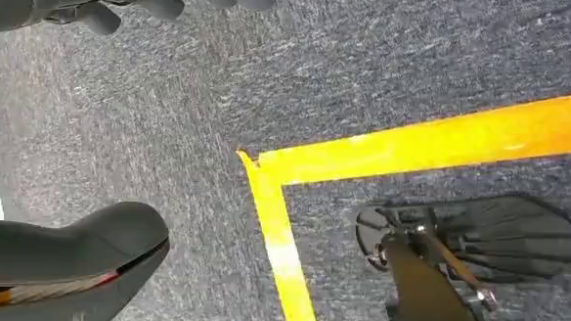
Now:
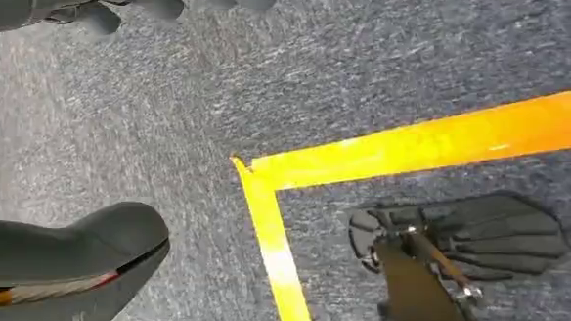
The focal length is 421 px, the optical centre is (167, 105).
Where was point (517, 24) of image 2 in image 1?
[539, 22]
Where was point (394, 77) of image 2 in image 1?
[407, 73]
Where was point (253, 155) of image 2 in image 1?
[260, 149]
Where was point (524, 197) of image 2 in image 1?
[538, 199]
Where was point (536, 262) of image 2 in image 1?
[548, 265]
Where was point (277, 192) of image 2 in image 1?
[283, 187]
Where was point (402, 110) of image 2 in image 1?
[415, 106]
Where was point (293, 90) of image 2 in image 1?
[303, 84]
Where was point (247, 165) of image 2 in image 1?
[254, 159]
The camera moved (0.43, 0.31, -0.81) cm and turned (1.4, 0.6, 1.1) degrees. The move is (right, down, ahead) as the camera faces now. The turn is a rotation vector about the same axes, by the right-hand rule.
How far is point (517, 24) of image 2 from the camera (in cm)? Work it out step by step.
Match in image 1: (539, 22)
Lens distortion: too large to triangulate
Estimated depth: about 45.9 cm
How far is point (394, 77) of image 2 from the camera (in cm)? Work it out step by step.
Match in image 1: (407, 73)
Lens distortion: small
With the camera's turn undone = (407, 73) rotated by (-1.4, -0.6, -1.1) degrees = (400, 79)
Parallax in x = 400 - 394 = 6 px, too small to triangulate
Estimated depth: about 55.1 cm
